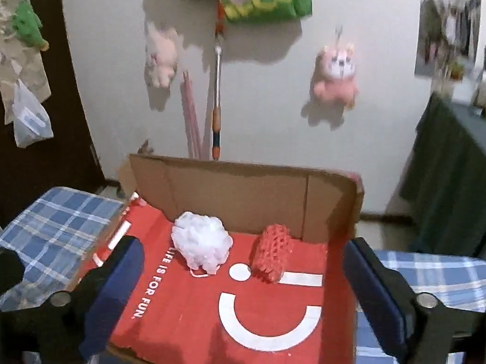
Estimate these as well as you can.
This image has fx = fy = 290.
If you faced the camera, which of your ears, left or right, would be farther from the cardboard box located at x=319, y=205?
right
With 12 o'clock as straight ahead, which is closer to the direction of the cardboard box located at x=319, y=205 for a viewer at the camera looking where it looks: 3 o'clock or 9 o'clock?
3 o'clock
